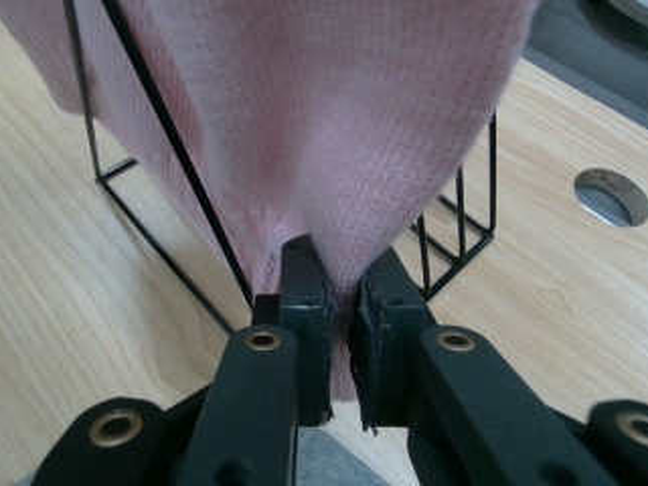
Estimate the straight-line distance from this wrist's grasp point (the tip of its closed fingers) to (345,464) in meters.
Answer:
0.122

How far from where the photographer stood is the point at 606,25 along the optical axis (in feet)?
4.937

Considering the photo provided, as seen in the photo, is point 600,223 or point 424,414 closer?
point 424,414

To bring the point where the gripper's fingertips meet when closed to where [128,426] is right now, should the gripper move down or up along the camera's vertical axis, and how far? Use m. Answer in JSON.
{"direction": "down", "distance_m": 0.018}

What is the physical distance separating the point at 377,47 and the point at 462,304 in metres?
0.205

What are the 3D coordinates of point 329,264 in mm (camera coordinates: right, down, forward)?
(1, 4, 93)

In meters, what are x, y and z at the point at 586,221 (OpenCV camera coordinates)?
(0.168, -0.014, 0.292)

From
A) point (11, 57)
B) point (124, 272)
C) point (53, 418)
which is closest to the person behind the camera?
point (53, 418)

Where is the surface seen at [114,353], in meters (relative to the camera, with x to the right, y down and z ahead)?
(-0.105, 0.056, 0.214)

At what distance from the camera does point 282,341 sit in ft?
0.231

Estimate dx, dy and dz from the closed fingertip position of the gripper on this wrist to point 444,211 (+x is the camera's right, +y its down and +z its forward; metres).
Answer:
(0.074, -0.026, 0.171)

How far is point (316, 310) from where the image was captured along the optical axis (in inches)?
3.08

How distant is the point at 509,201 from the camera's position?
0.294 metres

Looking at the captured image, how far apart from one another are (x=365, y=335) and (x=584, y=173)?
0.297m

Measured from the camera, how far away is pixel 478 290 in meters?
0.257

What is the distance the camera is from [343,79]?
0.077 m

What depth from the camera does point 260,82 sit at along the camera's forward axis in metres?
0.084

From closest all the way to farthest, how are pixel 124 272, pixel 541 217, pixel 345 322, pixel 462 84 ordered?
pixel 462 84 < pixel 345 322 < pixel 124 272 < pixel 541 217

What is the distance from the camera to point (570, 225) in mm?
290

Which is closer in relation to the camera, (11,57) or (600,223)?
(600,223)

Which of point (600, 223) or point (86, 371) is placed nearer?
point (86, 371)

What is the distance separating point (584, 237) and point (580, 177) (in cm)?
5.2

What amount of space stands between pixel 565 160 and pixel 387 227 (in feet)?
0.948

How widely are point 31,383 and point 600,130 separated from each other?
0.403 meters

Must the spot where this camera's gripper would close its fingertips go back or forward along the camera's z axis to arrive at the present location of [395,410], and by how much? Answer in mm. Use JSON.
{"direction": "back", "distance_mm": 32}

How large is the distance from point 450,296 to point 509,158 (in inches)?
4.85

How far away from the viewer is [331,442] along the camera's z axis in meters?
0.197
